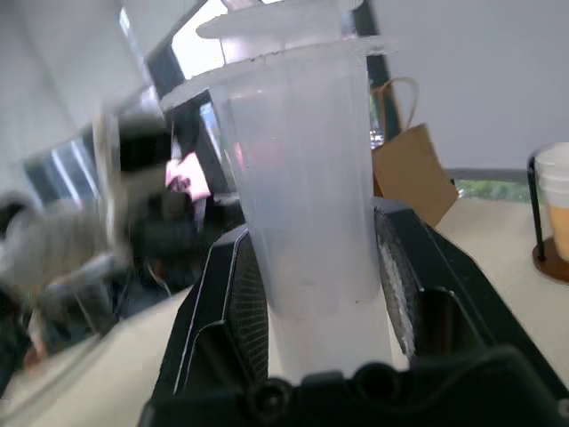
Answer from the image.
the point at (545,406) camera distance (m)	0.05
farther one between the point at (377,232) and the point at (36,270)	point at (36,270)
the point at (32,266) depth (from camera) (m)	0.27
